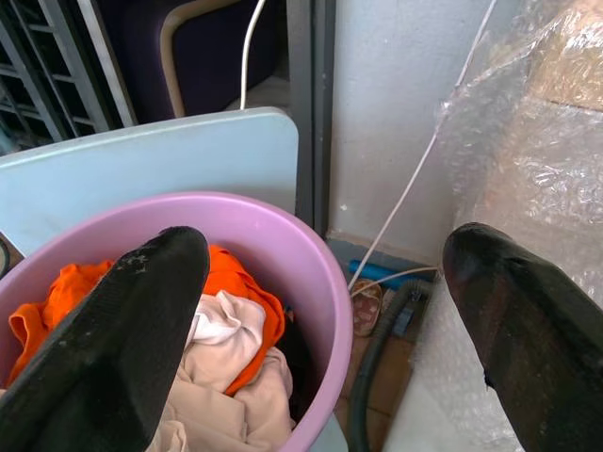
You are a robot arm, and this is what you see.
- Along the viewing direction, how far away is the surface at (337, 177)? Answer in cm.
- 95.0 cm
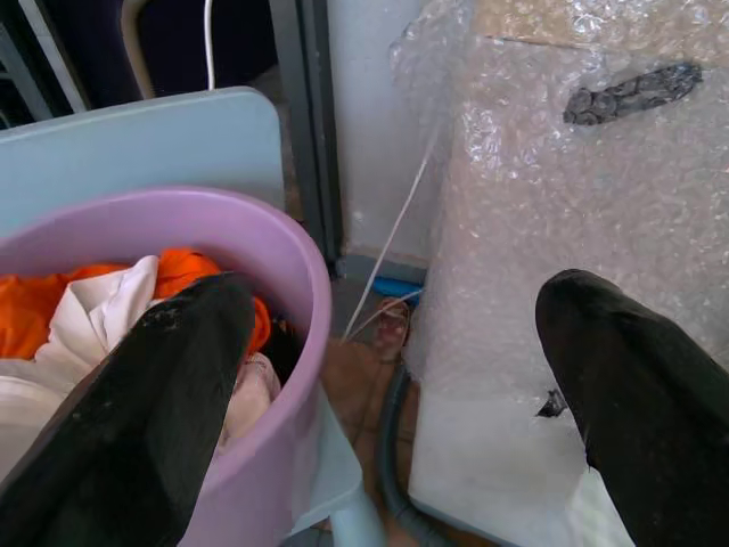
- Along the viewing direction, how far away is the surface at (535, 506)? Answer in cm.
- 55.5 cm
